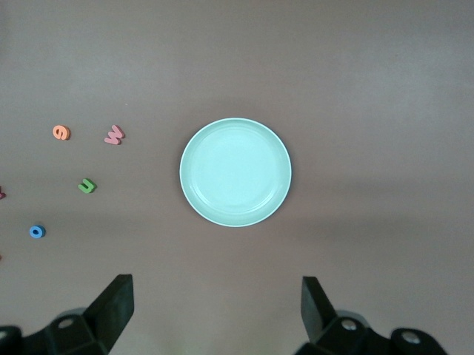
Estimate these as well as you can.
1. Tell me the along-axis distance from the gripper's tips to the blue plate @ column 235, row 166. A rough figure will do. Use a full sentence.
The approach-axis offset between the TCP and the blue plate is 369mm.
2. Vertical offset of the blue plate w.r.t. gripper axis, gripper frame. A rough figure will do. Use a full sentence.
The gripper-frame vertical offset from the gripper line to the blue plate comes out to 40mm up.
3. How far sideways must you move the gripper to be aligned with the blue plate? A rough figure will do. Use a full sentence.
Compared with the fingertips, the blue plate sits off to the side by 9mm right.
